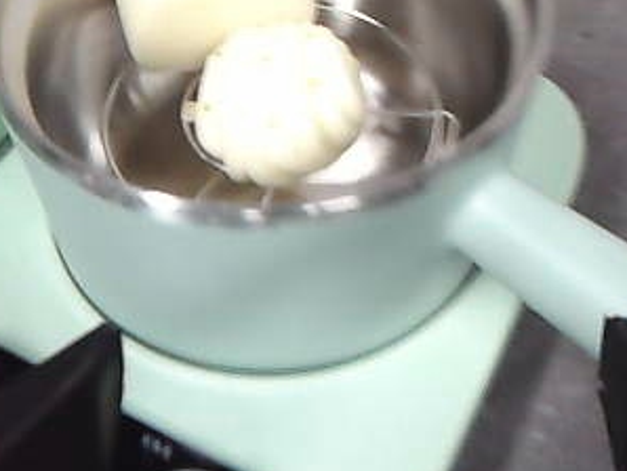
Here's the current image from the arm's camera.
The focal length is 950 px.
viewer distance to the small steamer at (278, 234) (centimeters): 22.9
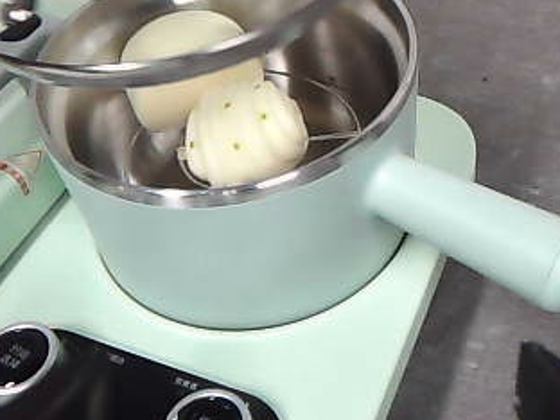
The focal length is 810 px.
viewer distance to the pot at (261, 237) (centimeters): 30.1
